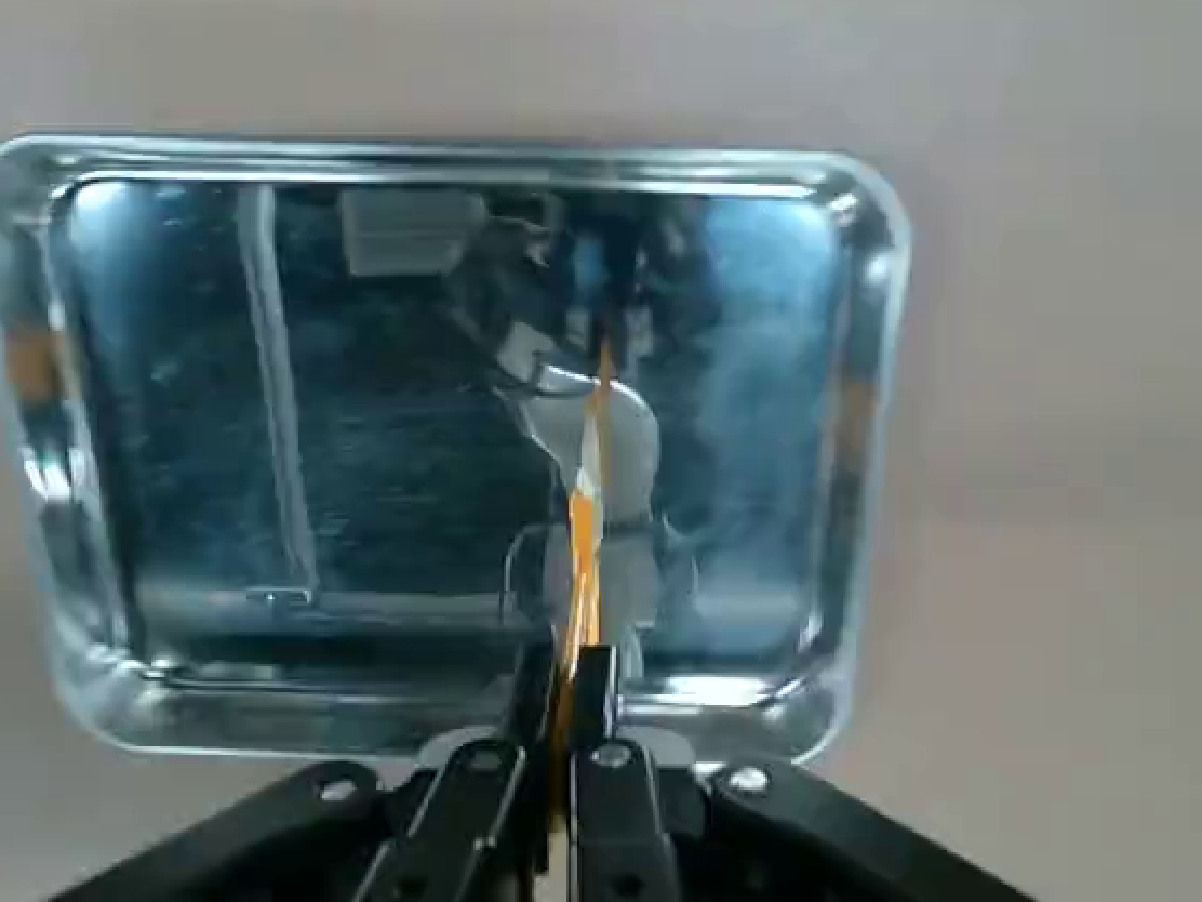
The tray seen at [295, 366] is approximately 27.0 centimeters in width.
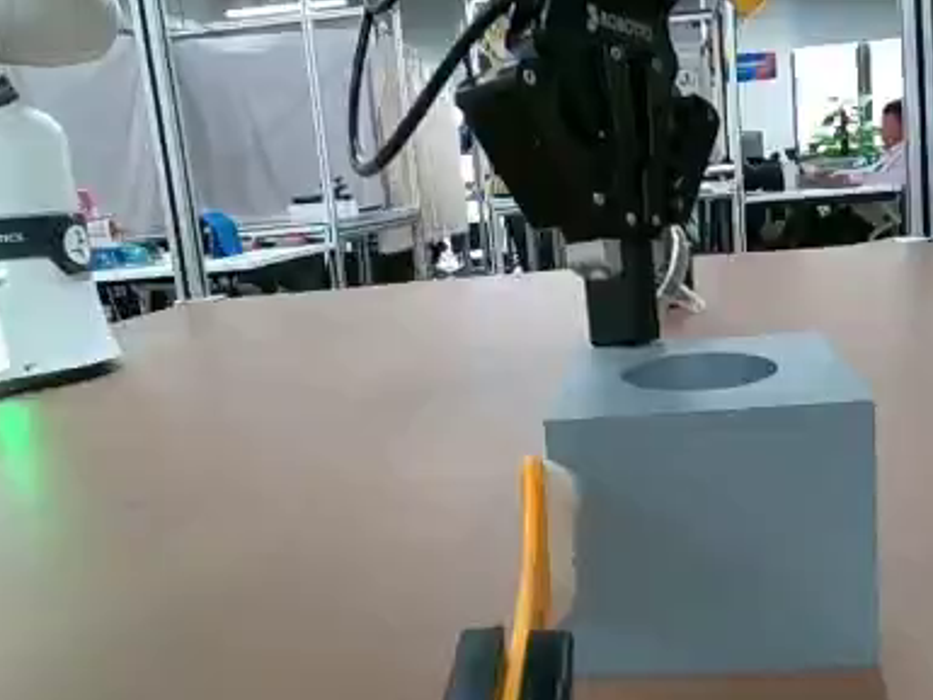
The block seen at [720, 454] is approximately 8.0 centimeters in width.
